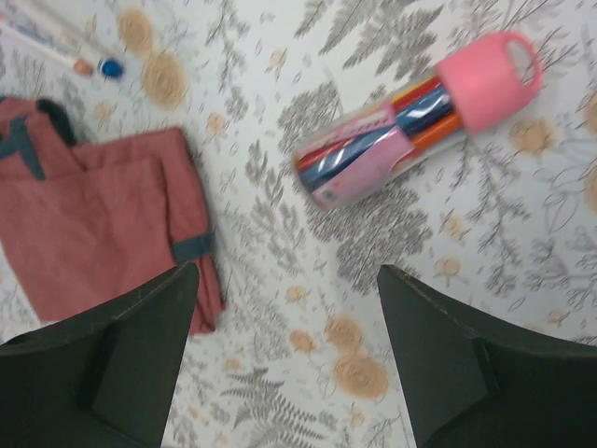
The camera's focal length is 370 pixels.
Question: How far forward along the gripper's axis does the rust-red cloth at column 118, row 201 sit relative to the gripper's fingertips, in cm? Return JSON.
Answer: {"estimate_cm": 12.4}

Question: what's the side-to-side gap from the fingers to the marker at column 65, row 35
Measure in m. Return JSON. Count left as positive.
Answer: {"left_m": 0.172}

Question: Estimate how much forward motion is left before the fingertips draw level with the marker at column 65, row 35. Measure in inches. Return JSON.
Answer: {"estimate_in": 8.1}

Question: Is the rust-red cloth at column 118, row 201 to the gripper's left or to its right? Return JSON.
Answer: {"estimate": "left"}

